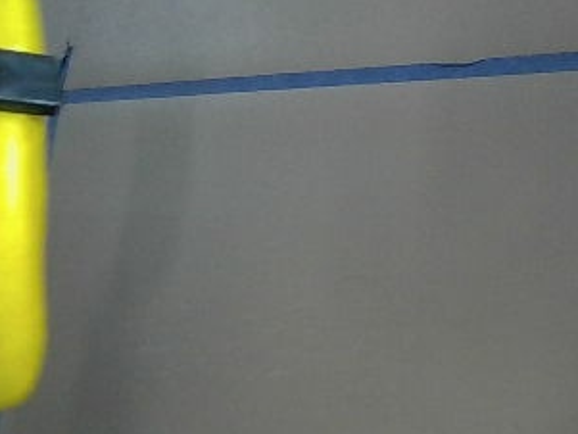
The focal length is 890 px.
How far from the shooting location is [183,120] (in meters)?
0.570

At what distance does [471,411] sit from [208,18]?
304mm

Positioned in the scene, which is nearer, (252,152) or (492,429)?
(492,429)

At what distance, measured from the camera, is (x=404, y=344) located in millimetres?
449

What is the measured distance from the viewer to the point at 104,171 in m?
0.598

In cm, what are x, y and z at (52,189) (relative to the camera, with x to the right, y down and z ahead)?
(-15.7, -1.8, 62.2)

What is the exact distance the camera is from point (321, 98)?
0.514 metres

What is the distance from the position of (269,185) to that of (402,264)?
10.2 centimetres

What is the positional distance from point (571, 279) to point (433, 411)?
95 millimetres

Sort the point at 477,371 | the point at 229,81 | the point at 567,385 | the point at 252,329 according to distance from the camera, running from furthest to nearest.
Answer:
the point at 229,81, the point at 252,329, the point at 477,371, the point at 567,385

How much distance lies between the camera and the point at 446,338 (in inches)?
17.19

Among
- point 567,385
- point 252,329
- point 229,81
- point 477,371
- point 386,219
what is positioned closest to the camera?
point 567,385

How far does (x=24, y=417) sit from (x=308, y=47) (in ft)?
0.972

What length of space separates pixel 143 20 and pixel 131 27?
1.0 centimetres

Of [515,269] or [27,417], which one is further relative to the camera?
[27,417]

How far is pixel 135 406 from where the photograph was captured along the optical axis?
1.765ft

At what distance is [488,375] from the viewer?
0.419 metres

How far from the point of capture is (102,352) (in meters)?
0.562

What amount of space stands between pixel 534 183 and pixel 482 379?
0.100 metres

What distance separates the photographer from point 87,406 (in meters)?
0.559

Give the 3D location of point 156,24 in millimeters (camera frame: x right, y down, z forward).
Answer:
(-85, -126, 603)

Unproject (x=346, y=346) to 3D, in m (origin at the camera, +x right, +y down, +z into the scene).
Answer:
(0.030, 0.069, 0.468)

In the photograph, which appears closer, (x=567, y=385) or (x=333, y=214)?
(x=567, y=385)
